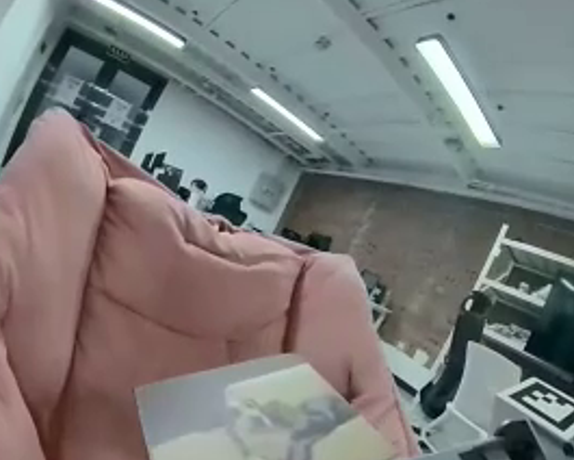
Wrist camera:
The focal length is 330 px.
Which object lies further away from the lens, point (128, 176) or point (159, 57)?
point (159, 57)

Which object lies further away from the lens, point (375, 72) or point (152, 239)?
point (375, 72)

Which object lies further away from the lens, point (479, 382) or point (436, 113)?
point (436, 113)

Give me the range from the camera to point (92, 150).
0.46 meters

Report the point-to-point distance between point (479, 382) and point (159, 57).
5.65 meters

